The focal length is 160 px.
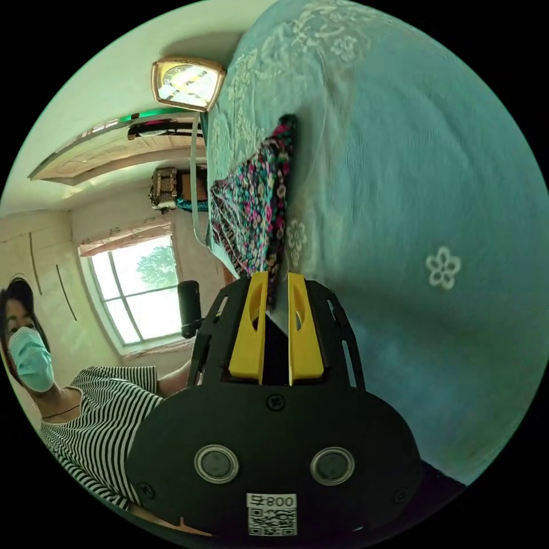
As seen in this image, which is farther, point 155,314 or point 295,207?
point 155,314

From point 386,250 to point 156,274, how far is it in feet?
11.972

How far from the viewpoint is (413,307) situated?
2.83 inches

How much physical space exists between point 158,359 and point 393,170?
447.5 centimetres

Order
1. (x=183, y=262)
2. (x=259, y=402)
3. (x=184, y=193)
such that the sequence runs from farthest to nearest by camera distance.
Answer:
(x=183, y=262) → (x=184, y=193) → (x=259, y=402)

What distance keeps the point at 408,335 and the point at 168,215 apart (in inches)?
127.15

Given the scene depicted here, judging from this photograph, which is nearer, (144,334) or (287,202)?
(287,202)

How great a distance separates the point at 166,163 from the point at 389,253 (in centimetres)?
241.6

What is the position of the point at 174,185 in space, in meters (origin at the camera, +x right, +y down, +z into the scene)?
(-1.303, -1.229, 1.664)

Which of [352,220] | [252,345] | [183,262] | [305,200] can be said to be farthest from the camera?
[183,262]

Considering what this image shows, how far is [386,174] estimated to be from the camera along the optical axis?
0.069m

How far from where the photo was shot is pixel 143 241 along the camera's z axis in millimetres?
2281

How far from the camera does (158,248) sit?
2600mm

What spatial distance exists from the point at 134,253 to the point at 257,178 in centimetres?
346.2

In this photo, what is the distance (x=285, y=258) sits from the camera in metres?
0.220

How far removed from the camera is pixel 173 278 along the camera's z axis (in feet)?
9.826

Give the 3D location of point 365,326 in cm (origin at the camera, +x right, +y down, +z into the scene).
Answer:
(6.8, 3.4, 10.5)

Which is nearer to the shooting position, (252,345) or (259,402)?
(259,402)

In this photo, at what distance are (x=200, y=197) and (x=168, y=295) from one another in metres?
2.255

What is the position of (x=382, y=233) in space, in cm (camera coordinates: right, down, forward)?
(6.7, -2.8, 8.4)

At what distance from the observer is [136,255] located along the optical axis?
7.934 feet

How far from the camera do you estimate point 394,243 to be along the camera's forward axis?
0.258 feet

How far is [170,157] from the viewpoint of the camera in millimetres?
1317
